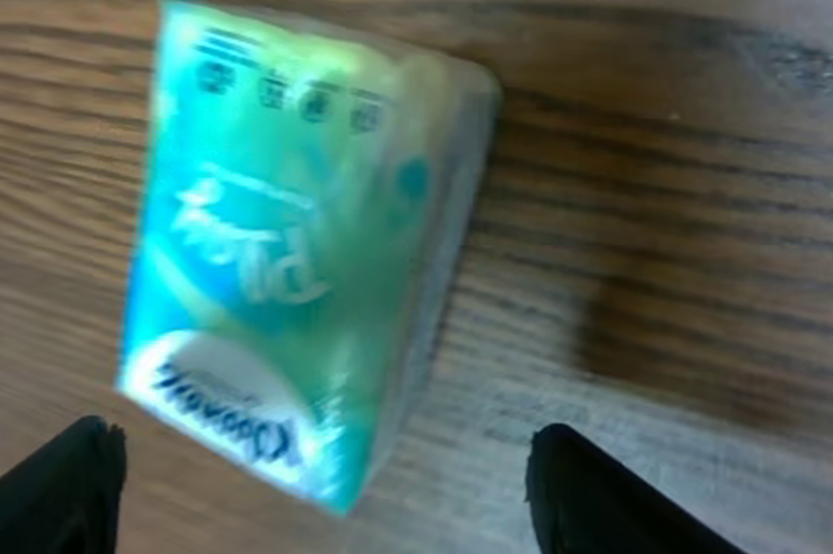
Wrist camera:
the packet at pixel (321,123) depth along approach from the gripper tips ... 1.1 cm.
